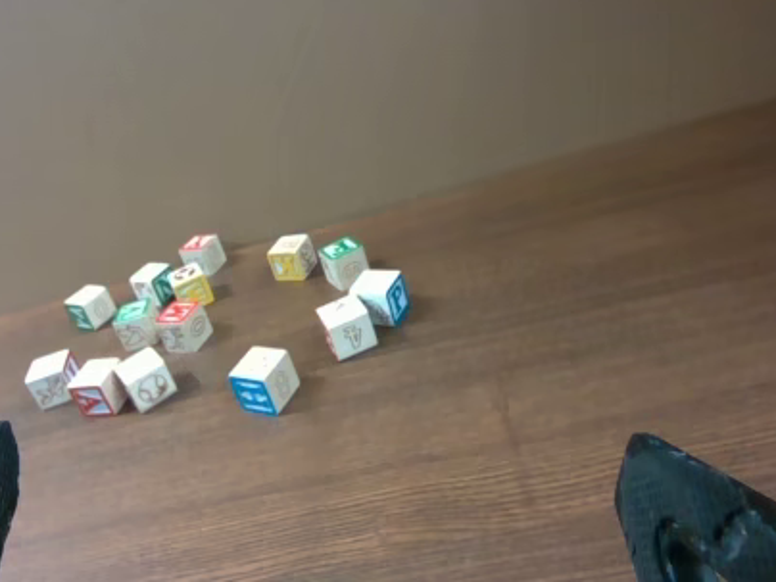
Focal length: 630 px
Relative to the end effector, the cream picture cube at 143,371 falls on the left.
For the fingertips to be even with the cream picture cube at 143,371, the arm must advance 28.5 centimetres.
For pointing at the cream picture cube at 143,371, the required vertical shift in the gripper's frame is down.
